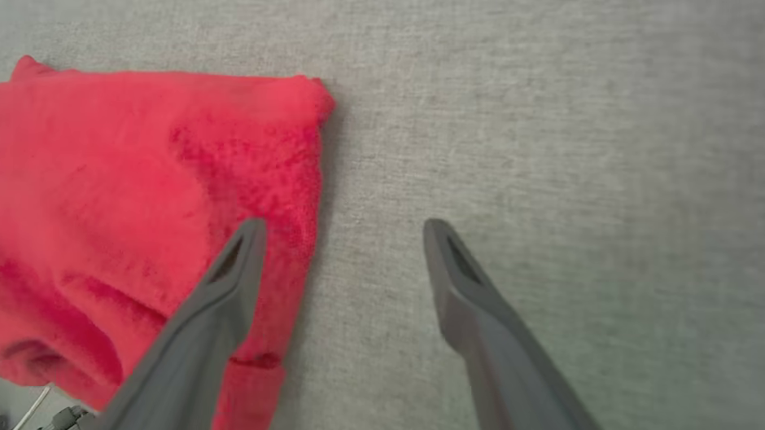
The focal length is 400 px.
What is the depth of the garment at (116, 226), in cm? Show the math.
Real size ~ 13.6 cm
Edges: (93, 406), (136, 72)
Size in the image = sqrt((136 - 93)**2 + (406 - 72)**2) = 337 px
Depth = focal length * real size / size in the image = 400 * 13.6 / 337 = 16.1 cm
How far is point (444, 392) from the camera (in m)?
0.124
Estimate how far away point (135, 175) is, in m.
0.146
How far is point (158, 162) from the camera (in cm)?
13.9
